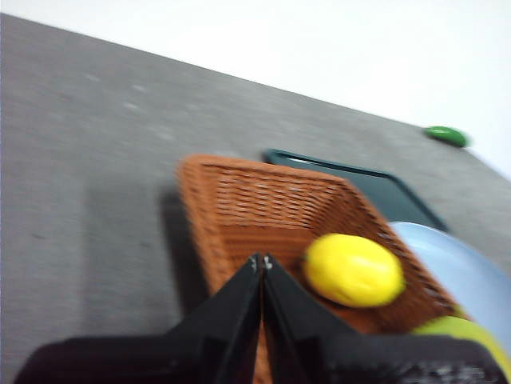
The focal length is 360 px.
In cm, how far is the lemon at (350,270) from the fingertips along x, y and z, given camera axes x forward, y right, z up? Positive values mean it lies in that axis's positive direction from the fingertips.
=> (13.8, 6.6, -3.1)
